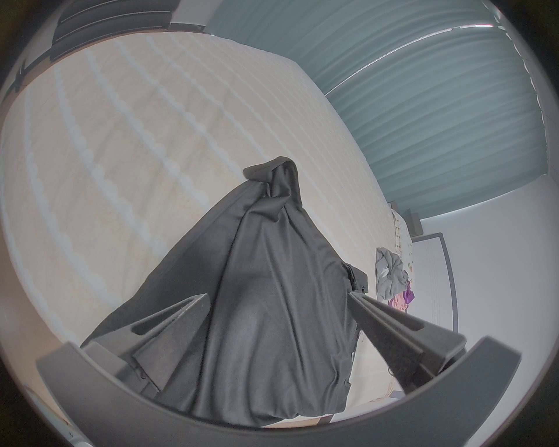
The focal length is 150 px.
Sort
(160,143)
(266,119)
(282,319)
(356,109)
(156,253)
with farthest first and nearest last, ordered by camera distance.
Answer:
(356,109) > (266,119) > (282,319) > (160,143) > (156,253)

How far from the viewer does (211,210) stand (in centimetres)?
17.9

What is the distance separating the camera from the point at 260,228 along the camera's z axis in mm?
220

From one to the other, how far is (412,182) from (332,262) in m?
1.613

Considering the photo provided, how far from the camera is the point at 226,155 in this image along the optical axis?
21.5cm

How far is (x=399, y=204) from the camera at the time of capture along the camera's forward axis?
1.456 meters

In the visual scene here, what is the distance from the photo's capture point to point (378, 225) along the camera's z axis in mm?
718

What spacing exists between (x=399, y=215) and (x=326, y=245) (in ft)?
4.430

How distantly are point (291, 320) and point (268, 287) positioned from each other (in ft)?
0.255

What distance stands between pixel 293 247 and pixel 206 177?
0.577ft

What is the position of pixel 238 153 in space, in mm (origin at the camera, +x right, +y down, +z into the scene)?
(-67, -116, 231)

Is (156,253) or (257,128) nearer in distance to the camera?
(156,253)

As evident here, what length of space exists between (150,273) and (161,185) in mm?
99

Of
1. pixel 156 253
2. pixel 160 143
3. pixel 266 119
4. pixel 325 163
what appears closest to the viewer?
pixel 156 253

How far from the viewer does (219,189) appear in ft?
0.643

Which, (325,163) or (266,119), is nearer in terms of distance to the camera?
(266,119)

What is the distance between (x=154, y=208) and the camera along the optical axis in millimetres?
137

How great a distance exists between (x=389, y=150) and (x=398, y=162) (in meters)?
0.149

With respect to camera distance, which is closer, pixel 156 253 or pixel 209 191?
pixel 156 253

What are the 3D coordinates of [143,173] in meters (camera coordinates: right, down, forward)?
(-0.157, -0.059, 0.134)

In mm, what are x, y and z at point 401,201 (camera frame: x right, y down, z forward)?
(1390, -253, 1416)

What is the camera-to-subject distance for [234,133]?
0.236 meters

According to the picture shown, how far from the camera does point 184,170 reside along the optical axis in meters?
0.169
